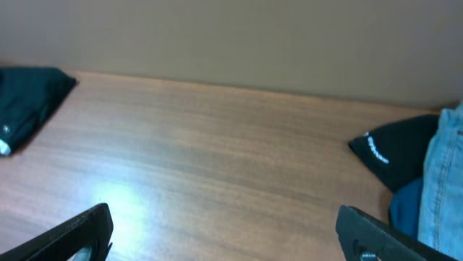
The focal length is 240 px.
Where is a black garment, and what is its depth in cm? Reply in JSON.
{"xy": [391, 148], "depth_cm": 39.0}
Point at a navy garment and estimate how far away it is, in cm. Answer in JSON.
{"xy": [404, 207], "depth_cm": 32.3}
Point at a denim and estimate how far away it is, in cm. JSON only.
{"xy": [441, 207], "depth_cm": 30.6}
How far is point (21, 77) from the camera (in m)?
0.592
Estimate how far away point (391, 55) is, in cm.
38.5
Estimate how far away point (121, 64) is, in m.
0.598
